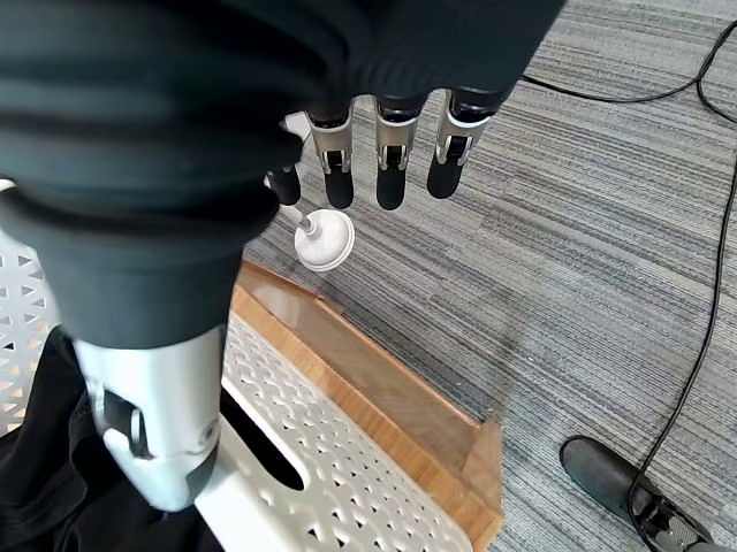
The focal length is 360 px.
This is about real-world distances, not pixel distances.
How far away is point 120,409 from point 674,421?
646 mm

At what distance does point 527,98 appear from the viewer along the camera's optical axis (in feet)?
2.121

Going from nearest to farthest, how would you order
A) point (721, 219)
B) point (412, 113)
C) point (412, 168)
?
point (412, 113), point (721, 219), point (412, 168)

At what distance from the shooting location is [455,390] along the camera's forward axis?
0.582m

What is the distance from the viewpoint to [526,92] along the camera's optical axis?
650 millimetres

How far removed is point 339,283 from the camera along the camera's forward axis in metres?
0.700

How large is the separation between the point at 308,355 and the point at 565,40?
29.64 inches

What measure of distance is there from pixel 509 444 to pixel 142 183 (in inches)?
24.08

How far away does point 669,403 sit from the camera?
19.09 inches

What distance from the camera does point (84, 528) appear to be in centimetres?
16.6

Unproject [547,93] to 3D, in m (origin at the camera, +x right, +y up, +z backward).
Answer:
(0.344, 0.349, -0.636)

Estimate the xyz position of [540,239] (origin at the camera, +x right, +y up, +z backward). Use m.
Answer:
(0.307, 0.086, -0.588)

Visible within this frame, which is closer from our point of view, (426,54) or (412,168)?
(426,54)

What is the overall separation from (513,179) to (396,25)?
0.644m

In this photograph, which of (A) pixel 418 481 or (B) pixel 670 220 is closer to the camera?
(A) pixel 418 481

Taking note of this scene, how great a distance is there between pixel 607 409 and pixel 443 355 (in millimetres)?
233

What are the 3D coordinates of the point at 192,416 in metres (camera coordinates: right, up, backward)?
(-0.027, -0.021, -0.062)

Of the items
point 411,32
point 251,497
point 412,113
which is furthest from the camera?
point 412,113

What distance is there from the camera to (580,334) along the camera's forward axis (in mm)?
541

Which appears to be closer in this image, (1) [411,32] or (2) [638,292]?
(1) [411,32]

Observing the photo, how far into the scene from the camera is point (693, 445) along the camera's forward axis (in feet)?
1.524

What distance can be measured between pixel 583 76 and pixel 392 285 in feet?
1.589

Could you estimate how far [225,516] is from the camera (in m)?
0.098
